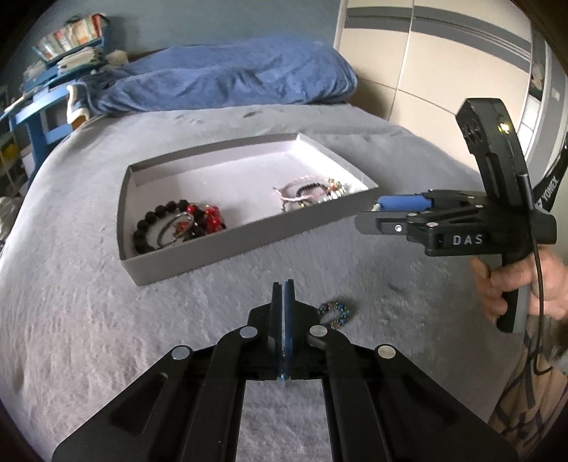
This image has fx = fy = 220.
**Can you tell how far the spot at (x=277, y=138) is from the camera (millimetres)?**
350 mm, roughly.

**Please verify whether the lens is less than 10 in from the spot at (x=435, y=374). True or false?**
true

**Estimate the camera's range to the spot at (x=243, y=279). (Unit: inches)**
I'd estimate 7.1 in.

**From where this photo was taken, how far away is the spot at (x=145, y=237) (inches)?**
It's roughly 7.6 in from the lens.

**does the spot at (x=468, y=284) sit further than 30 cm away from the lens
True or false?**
false

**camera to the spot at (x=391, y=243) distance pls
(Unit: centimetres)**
Around 23.2 cm.

